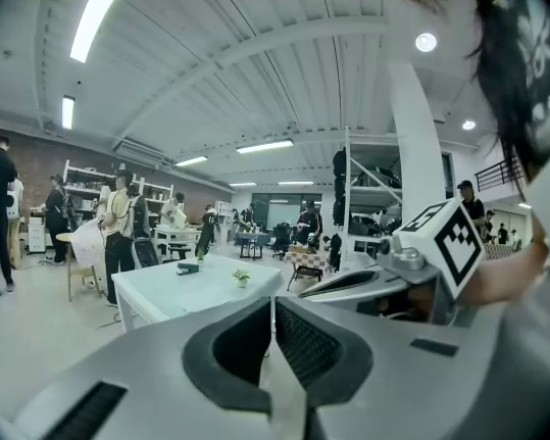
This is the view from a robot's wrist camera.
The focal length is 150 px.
Camera distance of pixel (233, 126) (m)? Format: JSON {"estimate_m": 2.76}
Verify: pixel (335, 91) has smaller depth from the camera than the stapler located at (187, 270). Format: JSON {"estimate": false}
Guess how far pixel (288, 266) is from the lens. In m, please. Format: JSON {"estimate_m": 3.81}
Give the depth of pixel (344, 305) relative to the camera. In m, please. Format: JSON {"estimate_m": 0.12}
Tell me how far into the scene pixel (218, 269) sits, measured from the camera. In m, please. Format: JSON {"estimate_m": 0.92}
how far between pixel (335, 91) and the stapler located at (187, 270)
In m, please. Format: JSON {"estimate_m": 2.61}
Looking at this photo, what's the depth of pixel (196, 93) (m)? Format: JSON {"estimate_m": 1.80}
In three-dimensional space, how far apart are pixel (196, 93) and pixel (288, 266) (m)? Format: JSON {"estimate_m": 4.04}
